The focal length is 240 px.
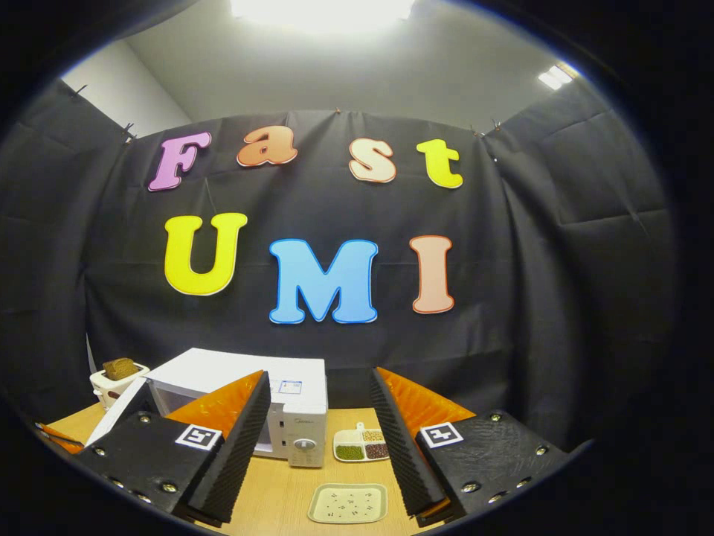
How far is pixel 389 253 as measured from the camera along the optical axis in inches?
29.09

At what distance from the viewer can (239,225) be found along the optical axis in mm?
658

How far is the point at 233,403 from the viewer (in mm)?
90

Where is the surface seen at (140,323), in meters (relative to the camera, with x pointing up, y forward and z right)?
(-0.220, 0.541, -0.738)

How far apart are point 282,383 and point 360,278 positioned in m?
0.41

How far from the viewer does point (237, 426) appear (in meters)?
0.07

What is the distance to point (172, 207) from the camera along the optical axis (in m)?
0.61

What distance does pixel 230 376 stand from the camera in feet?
1.36

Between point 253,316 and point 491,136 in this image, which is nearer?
point 253,316

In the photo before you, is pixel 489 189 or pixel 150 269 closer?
pixel 150 269

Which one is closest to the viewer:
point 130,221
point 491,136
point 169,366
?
point 169,366

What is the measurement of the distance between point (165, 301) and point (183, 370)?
335mm

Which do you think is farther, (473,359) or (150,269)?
(473,359)

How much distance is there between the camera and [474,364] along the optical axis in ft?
2.38

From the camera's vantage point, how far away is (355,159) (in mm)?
768

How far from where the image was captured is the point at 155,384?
303 mm

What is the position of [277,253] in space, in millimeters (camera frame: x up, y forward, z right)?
(50, 676, -237)

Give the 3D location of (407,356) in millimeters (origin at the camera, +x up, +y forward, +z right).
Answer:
(-318, 706, 171)

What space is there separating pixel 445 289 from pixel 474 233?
261mm

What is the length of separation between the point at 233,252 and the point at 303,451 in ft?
2.09

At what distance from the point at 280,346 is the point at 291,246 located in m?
0.35

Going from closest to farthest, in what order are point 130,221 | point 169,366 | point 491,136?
point 169,366 → point 130,221 → point 491,136

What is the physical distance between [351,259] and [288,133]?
595mm
